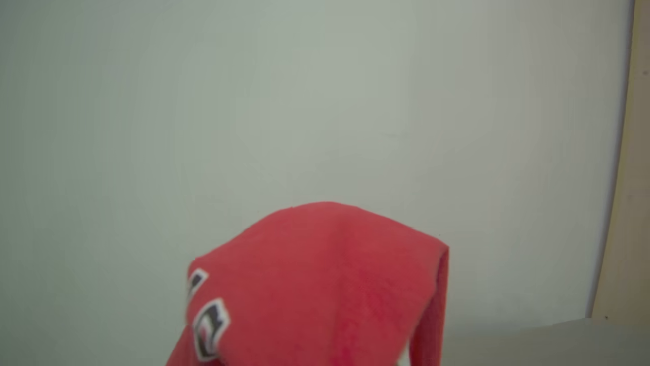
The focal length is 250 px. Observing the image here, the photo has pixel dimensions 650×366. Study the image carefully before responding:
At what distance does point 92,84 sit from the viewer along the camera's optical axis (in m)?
0.545

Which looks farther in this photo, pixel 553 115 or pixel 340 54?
pixel 553 115

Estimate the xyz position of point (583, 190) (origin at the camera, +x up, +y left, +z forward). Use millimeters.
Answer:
(45, -884, 807)

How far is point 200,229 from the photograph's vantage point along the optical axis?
2.043 ft

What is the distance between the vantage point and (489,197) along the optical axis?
744 mm

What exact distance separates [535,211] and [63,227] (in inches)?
52.13

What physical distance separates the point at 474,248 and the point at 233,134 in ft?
2.503

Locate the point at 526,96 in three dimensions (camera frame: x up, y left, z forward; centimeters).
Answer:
(32.3, -61.2, 72.7)

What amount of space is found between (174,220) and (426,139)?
69.7 centimetres

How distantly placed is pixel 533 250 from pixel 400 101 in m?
0.655

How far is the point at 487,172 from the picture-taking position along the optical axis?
734 millimetres

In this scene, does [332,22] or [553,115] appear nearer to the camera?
[332,22]

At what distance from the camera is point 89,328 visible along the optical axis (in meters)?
0.597

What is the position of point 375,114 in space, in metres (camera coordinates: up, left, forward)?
(0.238, -0.136, 0.665)

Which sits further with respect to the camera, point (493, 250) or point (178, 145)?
point (493, 250)

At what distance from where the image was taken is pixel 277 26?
0.599 meters

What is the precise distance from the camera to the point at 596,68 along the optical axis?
75.2 cm

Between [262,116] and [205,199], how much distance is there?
0.251m

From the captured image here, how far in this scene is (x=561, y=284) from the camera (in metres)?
0.833

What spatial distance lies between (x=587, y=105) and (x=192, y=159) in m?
1.220

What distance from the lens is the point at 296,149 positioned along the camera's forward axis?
0.642m
